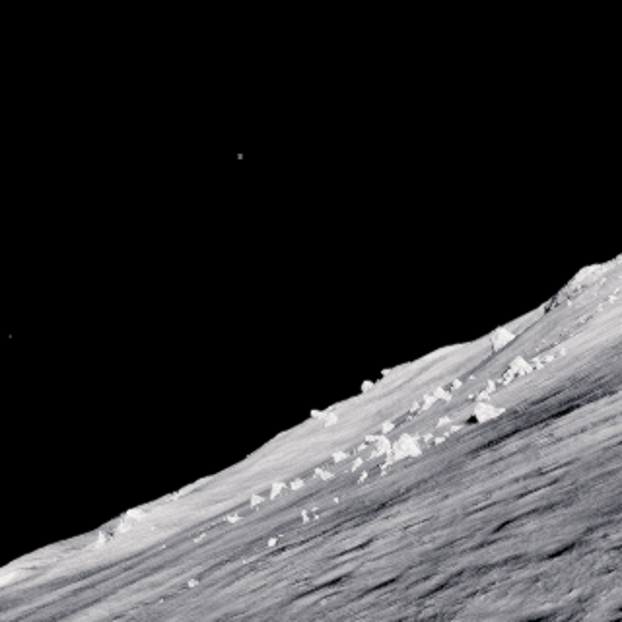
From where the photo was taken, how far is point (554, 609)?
25.3ft

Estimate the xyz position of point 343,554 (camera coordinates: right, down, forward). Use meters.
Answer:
(0.90, 7.27, 17.60)

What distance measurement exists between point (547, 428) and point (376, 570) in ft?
41.3

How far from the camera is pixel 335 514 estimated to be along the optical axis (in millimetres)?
28095

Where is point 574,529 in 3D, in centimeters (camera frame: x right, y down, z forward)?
(438, 376, 1046)

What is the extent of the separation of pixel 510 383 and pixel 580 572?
45.5m

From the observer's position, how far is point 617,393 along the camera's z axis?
81.5 ft

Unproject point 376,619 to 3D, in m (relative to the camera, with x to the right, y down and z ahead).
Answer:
(1.12, 5.47, 10.44)

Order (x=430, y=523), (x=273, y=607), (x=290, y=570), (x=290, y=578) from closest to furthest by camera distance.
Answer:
(x=273, y=607)
(x=430, y=523)
(x=290, y=578)
(x=290, y=570)

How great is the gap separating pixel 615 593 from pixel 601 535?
2.32m

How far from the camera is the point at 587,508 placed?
1132 centimetres

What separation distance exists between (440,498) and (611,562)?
11.4m

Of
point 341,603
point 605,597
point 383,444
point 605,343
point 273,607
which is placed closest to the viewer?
point 605,597

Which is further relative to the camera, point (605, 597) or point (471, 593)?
point (471, 593)

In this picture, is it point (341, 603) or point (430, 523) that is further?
point (430, 523)

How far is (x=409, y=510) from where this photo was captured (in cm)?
2001

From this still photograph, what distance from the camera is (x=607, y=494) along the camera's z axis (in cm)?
1162

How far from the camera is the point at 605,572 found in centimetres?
817

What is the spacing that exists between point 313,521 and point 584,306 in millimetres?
52688

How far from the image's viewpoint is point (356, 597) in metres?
12.4

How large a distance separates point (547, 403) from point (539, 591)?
2663 centimetres

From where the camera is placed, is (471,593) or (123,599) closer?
(471,593)

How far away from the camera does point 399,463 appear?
3853 cm
